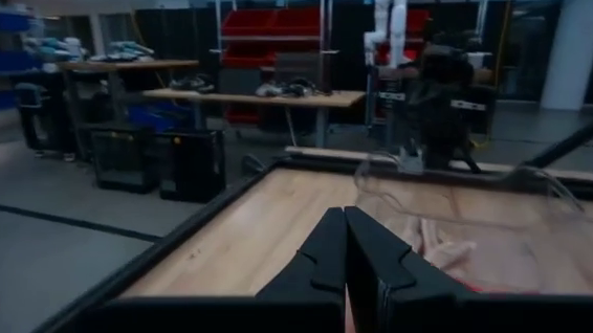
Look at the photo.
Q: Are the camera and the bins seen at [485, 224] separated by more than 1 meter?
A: No.
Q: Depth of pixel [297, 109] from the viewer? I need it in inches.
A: ~115.2 inches.
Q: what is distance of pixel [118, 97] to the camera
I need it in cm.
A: ~305.9 centimeters.
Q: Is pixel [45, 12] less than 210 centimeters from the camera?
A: No.
